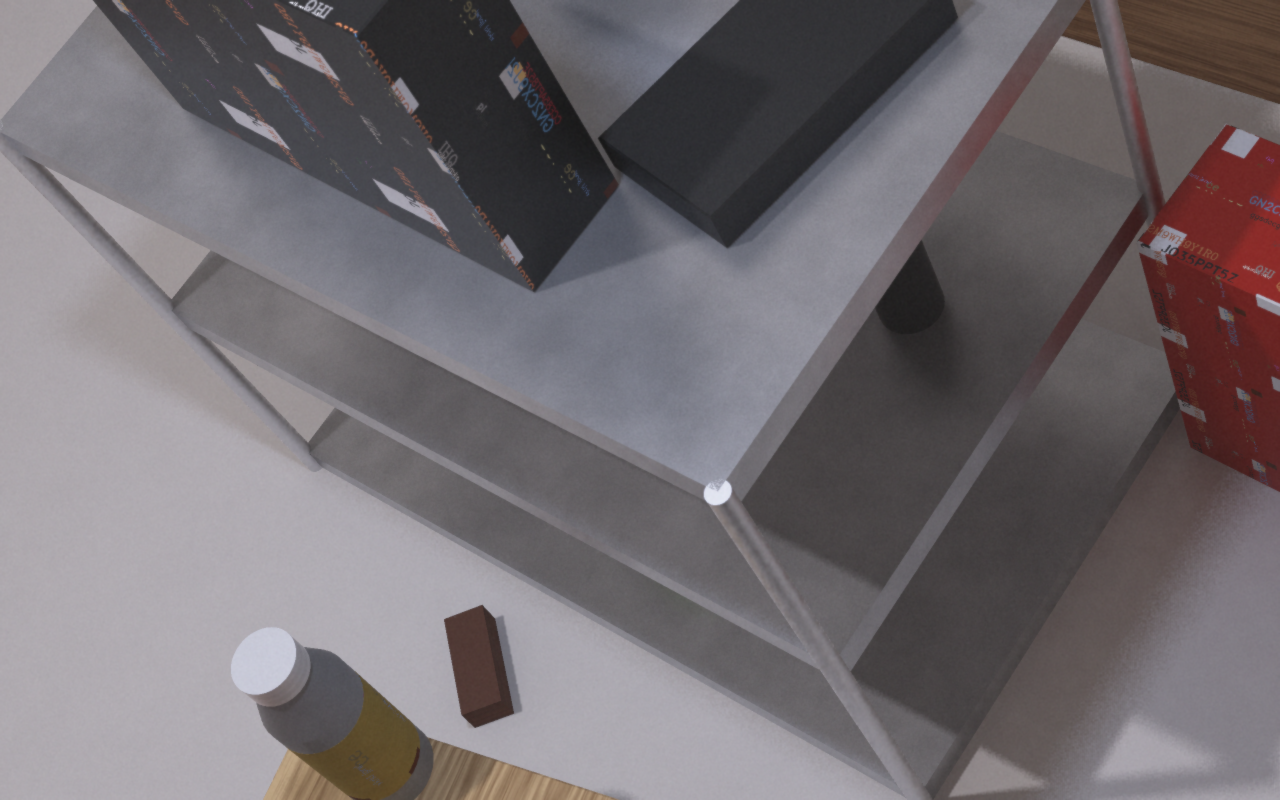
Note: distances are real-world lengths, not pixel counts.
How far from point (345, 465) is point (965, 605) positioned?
0.373 m

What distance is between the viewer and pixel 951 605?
1.045 m

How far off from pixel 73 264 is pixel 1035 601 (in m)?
0.692

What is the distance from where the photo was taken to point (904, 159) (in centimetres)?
79.9

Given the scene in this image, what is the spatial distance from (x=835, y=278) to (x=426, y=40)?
6.78 inches

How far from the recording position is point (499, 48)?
2.478 ft

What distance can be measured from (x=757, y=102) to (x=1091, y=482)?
0.337m

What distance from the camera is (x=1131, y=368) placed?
107.7 cm

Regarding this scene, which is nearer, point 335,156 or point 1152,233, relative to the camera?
point 335,156

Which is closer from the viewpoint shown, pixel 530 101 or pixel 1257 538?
pixel 530 101

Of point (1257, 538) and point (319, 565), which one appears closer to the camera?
point (1257, 538)

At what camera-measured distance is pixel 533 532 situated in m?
1.149

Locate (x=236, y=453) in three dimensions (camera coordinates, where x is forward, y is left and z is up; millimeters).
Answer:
(1270, 238, -32)

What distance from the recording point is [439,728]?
112.8 cm

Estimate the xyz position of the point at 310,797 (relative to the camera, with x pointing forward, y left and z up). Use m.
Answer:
(0.992, 0.152, -0.183)

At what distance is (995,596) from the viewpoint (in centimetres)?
104.0

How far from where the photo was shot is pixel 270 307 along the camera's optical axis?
108.2cm

